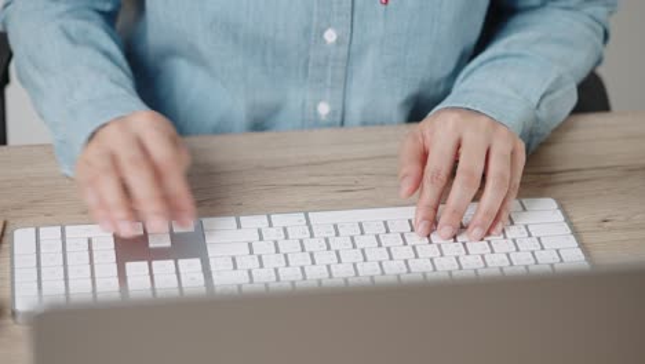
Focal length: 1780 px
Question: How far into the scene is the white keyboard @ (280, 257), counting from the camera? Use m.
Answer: 1.30 metres or so.

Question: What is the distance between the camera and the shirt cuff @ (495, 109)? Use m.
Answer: Looks like 1.46 metres.

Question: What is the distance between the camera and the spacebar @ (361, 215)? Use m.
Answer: 1.37 metres from the camera.

